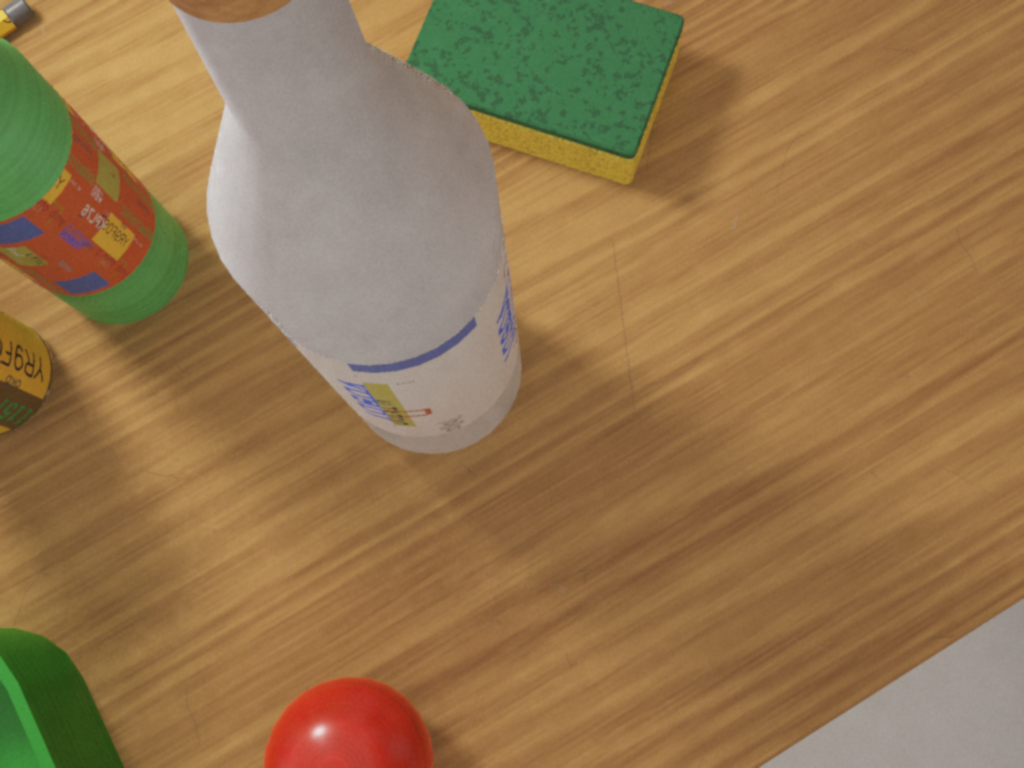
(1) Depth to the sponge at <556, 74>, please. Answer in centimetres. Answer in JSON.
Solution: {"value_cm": 44.4}
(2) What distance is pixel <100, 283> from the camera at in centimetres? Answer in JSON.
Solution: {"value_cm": 41.4}
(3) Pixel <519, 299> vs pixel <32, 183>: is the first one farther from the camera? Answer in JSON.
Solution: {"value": true}
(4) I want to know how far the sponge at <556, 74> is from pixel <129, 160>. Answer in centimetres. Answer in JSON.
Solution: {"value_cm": 20.3}
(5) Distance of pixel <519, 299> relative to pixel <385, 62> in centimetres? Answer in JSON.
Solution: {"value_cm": 23.2}
